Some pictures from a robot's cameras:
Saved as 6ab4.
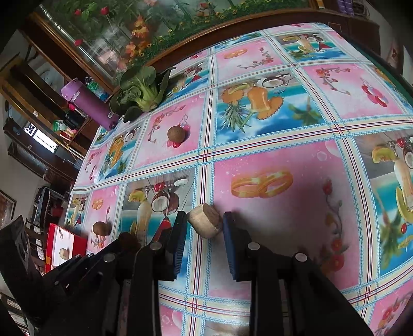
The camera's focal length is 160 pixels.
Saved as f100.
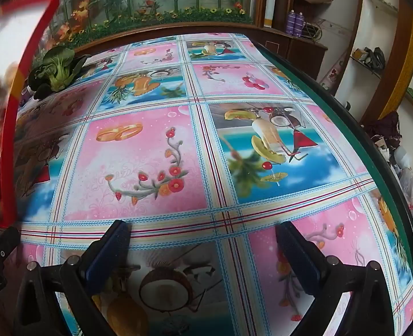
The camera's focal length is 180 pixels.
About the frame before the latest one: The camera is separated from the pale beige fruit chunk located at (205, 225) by 4.5 inches.
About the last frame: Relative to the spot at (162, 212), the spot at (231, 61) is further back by 7.2 inches.
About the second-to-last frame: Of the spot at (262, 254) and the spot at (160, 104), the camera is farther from the spot at (160, 104).
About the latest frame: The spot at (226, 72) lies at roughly 10.4 inches from the camera.
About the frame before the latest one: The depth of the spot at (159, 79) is 11.3 inches.
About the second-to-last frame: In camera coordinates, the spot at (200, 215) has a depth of 4.6 inches.
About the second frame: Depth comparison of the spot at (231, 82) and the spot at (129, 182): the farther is the spot at (231, 82).
